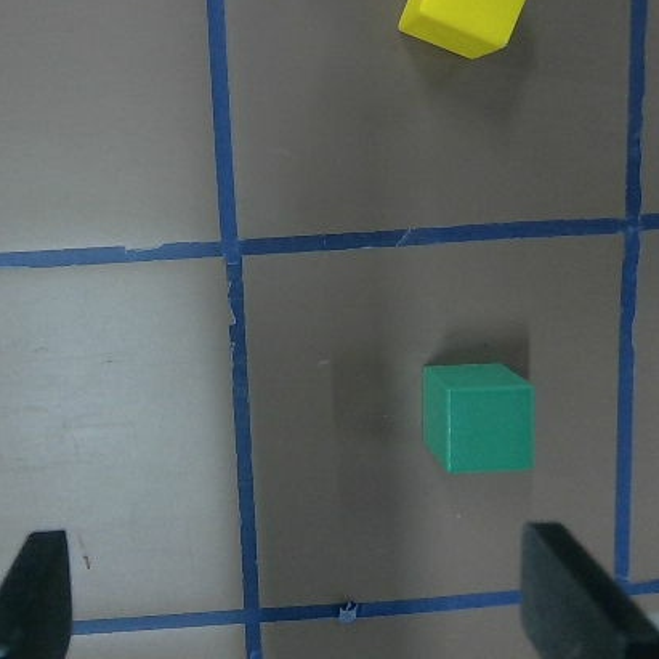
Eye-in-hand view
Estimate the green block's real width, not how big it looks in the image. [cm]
6.2
